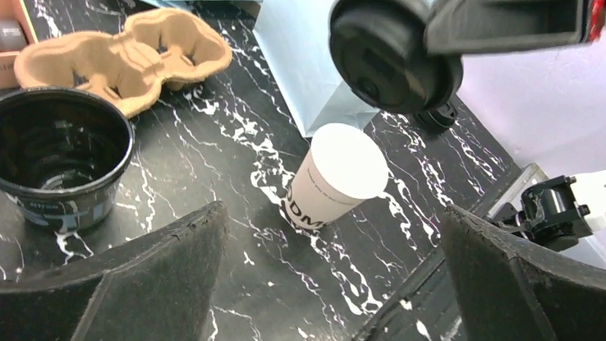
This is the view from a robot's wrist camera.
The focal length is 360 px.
> Looking through the camera, which side of the white paper cup at (342, 177) does the black cup at (63, 130) not sit on, left or right?
right
> A person facing the same way as the camera: which side of the black cup at (63, 130) is the white paper cup at (342, 177) on for them, left or right?
right
